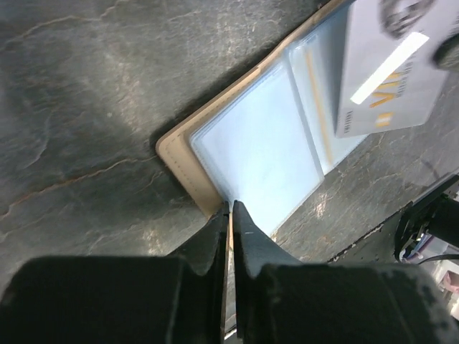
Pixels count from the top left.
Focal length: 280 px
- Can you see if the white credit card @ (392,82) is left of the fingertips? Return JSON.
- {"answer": false}
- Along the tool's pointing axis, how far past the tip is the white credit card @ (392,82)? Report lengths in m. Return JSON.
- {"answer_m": 0.056}
